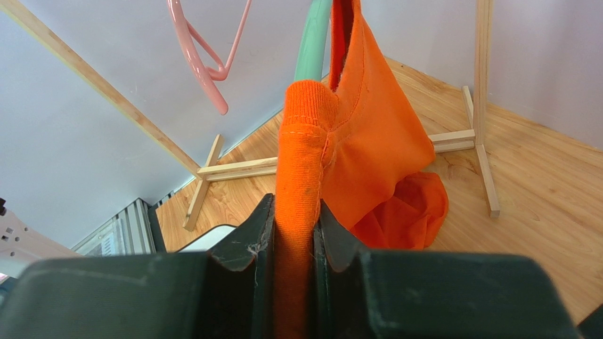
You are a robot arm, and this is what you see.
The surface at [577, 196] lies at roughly 42.9 centimetres from the camera.
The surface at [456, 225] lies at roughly 47.2 centimetres from the camera.
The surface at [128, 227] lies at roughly 78.5 centimetres from the camera.
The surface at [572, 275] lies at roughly 38.3 centimetres from the camera.
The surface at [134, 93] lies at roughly 68.4 centimetres from the camera.
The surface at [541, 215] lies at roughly 43.3 centimetres from the camera.
